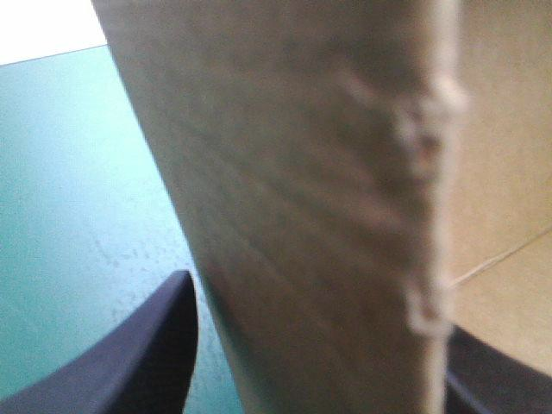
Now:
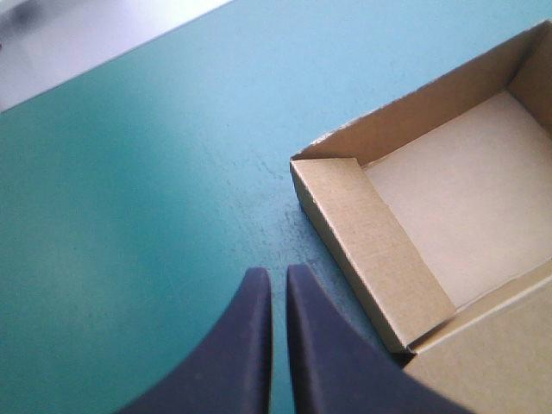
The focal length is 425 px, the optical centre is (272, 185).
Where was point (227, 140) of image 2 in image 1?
[57, 207]
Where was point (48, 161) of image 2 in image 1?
out of view
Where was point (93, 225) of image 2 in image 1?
out of view
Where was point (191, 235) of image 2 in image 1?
out of view
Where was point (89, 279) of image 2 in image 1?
out of view
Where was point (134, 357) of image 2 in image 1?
out of view
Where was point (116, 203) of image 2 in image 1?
out of view
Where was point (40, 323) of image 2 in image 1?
out of view
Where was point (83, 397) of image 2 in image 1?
out of view
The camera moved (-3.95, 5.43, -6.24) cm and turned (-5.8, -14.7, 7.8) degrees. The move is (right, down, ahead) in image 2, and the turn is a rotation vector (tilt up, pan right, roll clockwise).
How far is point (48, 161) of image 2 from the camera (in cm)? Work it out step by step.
Match in image 1: out of view, so can't triangulate
Depth ≈ 55.6 cm
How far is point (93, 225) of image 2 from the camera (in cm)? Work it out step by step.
Match in image 1: out of view, so can't triangulate
Depth ≈ 51.2 cm
